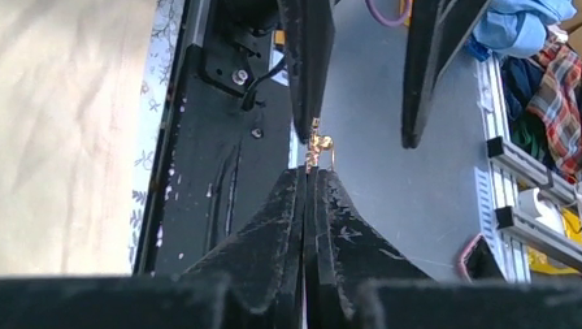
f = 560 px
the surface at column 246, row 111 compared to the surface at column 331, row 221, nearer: surface at column 331, row 221
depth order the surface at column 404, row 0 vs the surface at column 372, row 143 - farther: surface at column 404, row 0
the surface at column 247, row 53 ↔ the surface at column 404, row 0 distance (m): 0.343
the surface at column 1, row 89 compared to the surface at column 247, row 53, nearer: surface at column 1, row 89
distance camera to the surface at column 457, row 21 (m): 0.188
